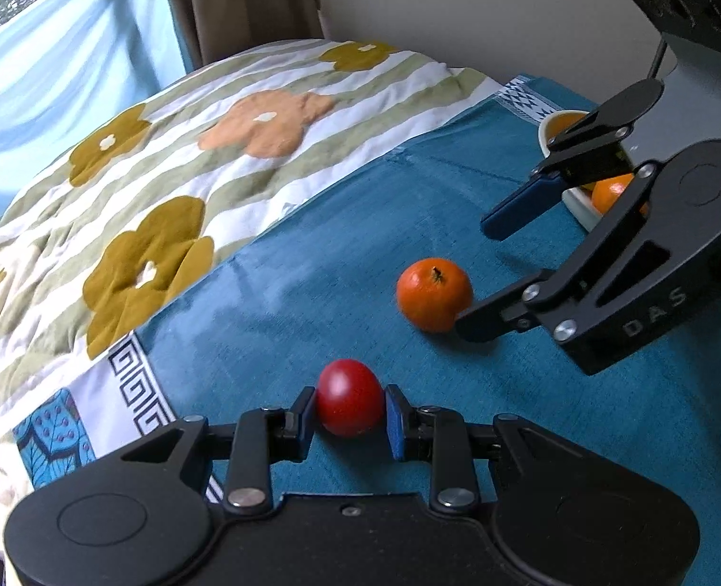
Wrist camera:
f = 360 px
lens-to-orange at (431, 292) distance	6.6 inches
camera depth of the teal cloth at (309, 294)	8.0 inches
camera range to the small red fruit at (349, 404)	5.4 inches
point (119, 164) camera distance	25.4 inches
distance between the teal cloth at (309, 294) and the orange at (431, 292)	2.8 inches
